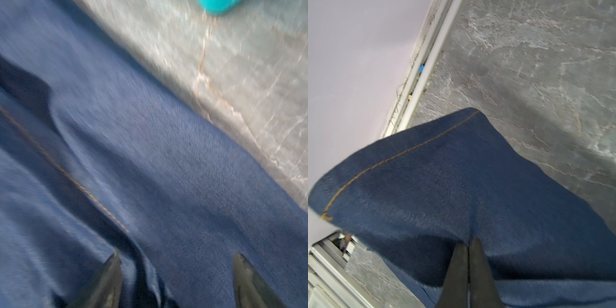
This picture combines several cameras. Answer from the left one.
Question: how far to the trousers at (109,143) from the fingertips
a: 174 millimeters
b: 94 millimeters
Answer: b: 94 millimeters

